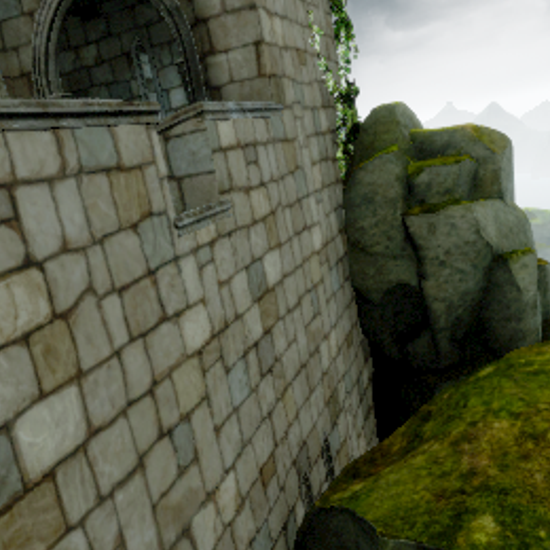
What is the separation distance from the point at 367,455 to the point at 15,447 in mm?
4605

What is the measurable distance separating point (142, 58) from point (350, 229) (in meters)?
4.87

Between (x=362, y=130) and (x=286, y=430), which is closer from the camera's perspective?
(x=286, y=430)

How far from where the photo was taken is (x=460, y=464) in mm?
5430

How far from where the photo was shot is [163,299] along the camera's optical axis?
15.4 feet

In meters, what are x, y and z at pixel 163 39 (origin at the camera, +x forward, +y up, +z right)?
(11.63, 3.95, -1.91)

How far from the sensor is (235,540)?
5.29 metres

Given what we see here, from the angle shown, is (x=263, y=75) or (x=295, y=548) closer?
(x=295, y=548)

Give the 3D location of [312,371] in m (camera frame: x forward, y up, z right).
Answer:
(7.89, -1.14, 0.41)

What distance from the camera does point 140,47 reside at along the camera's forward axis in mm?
11849

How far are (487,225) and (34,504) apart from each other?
7845 millimetres

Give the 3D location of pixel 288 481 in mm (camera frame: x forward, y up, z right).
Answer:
(6664, -2076, 123)

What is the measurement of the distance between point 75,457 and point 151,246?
163 cm

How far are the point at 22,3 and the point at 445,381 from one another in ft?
25.0

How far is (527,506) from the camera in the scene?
477 centimetres

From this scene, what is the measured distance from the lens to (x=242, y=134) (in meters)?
6.64

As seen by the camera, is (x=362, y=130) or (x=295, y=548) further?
(x=362, y=130)

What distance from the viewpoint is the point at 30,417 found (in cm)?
322

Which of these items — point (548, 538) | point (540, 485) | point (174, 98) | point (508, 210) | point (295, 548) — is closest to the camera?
point (548, 538)

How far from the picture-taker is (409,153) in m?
10.4

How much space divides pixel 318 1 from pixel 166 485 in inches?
327

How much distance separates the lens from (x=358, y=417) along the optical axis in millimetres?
9829

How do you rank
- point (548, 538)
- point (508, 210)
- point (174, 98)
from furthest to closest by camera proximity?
1. point (174, 98)
2. point (508, 210)
3. point (548, 538)
